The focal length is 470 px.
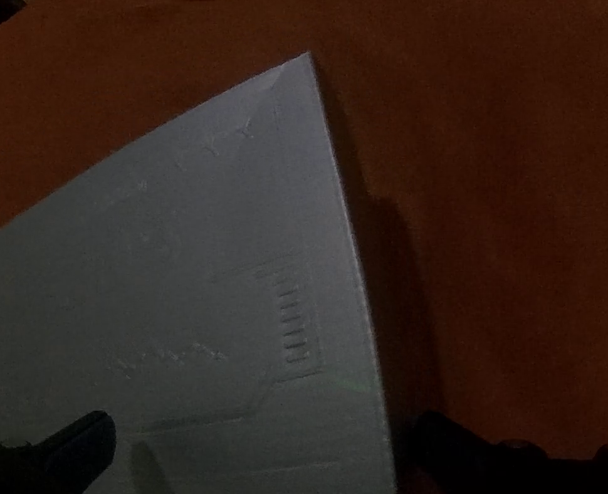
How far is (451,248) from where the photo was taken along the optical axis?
21.0 centimetres

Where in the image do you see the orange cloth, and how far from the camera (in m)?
(548,135), 0.207 m

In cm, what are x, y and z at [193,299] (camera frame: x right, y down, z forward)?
(-3.2, 1.5, 13.0)

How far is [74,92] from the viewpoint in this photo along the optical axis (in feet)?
1.277

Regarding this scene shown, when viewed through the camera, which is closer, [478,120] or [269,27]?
[478,120]

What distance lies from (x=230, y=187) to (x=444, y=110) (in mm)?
148

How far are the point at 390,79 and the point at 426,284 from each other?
0.398ft

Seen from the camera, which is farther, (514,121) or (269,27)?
(269,27)

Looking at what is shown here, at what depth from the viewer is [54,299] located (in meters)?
0.154

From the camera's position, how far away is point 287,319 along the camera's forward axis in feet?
0.380

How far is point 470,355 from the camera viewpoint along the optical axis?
0.624 ft

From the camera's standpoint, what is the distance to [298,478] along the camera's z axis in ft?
0.336

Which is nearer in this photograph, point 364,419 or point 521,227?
point 364,419

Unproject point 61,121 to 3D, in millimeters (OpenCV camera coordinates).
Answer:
(-222, -124, 383)

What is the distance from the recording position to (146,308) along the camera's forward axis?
13.6 centimetres

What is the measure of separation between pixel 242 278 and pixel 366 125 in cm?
15.4

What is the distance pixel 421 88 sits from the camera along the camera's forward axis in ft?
0.797
